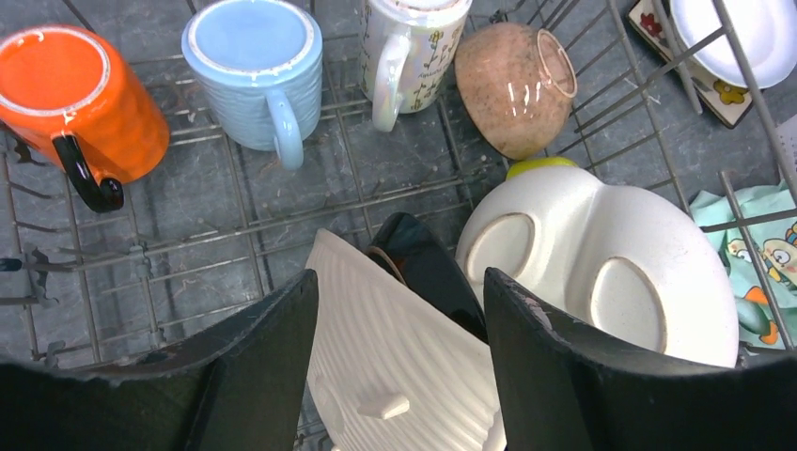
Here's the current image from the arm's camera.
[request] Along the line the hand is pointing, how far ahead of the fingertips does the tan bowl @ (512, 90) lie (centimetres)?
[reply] 21.7
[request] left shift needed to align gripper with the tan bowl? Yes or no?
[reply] no
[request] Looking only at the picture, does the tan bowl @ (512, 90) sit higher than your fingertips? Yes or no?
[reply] yes
